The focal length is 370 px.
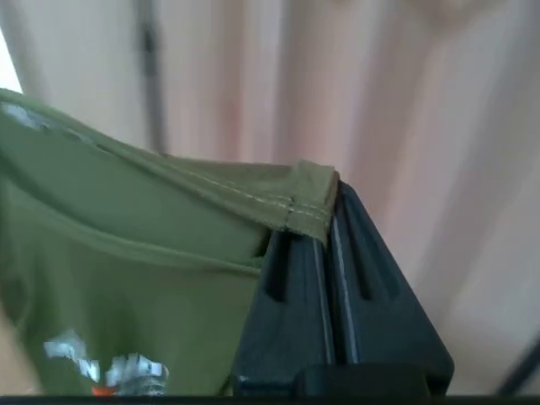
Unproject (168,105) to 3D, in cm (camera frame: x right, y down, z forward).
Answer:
(-24.8, -23.9, 90.3)

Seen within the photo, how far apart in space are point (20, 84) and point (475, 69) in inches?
49.48

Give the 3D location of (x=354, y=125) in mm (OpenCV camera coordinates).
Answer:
(147, -133, 622)

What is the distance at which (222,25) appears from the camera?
0.66 meters

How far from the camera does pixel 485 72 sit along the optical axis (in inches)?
19.33

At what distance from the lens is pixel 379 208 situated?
700 mm

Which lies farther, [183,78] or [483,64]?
[183,78]

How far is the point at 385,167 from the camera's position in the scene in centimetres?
63.3

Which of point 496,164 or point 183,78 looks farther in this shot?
point 183,78

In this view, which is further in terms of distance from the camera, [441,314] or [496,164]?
[441,314]

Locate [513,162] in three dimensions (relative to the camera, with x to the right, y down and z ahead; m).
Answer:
(0.368, -0.060, 0.525)

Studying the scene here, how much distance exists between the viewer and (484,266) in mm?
646

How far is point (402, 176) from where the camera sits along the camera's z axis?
64.6 centimetres

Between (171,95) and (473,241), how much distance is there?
733mm

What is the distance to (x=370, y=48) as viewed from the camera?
53.6 centimetres

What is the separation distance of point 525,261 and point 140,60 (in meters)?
0.88

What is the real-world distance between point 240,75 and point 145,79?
0.27m

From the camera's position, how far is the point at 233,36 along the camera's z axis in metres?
0.67

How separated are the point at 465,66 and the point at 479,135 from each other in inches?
4.18

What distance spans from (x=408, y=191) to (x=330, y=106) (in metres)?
0.21

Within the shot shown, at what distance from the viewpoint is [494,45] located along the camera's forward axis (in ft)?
1.54
